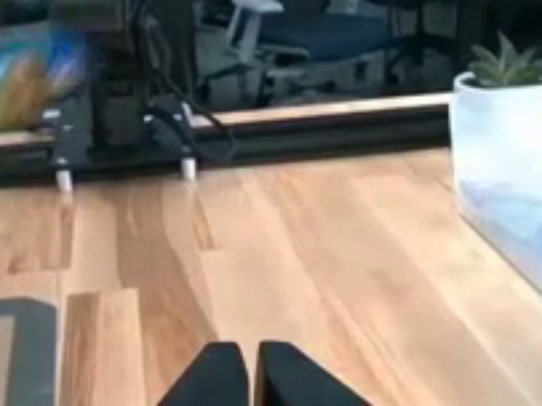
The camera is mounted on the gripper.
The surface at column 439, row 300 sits 52.4 cm from the camera.
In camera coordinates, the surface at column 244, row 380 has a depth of 9.2 cm.
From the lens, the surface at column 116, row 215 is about 67.4 cm away.
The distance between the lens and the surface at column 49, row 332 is 49.7 cm.
